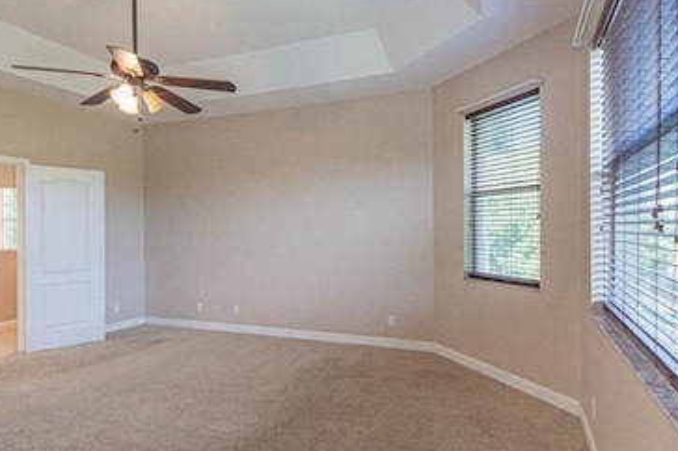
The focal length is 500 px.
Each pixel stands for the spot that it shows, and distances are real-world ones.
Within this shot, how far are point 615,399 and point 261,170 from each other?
4.60 metres

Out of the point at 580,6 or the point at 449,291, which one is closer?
the point at 580,6

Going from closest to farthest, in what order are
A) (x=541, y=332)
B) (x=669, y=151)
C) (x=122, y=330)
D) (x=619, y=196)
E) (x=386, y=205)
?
(x=669, y=151) < (x=619, y=196) < (x=541, y=332) < (x=386, y=205) < (x=122, y=330)

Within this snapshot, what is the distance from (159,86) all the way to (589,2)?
2766 mm

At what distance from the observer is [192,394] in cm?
404

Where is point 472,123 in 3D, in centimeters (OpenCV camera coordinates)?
(125, -97, 462)

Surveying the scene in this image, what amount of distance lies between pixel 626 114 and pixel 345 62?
2.85 metres

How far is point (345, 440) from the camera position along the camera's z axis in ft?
10.3

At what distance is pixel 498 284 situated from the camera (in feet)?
13.9

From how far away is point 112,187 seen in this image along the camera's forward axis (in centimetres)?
642

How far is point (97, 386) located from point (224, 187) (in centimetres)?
280

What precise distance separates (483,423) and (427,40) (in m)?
2.84

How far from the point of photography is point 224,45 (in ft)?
15.8

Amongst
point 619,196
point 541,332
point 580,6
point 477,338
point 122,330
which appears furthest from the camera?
point 122,330

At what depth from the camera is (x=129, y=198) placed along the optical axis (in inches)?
263

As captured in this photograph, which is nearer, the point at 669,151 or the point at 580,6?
the point at 669,151

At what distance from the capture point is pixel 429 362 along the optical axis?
4.80 meters

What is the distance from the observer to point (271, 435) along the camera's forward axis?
3.24 metres

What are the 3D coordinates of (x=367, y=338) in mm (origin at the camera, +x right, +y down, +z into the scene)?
(315, 1200, 5482)

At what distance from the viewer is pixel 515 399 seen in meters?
3.77

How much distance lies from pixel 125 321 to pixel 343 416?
4170 mm

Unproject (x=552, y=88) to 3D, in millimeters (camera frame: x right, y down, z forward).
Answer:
(1557, -1008, 3563)

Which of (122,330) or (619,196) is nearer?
(619,196)
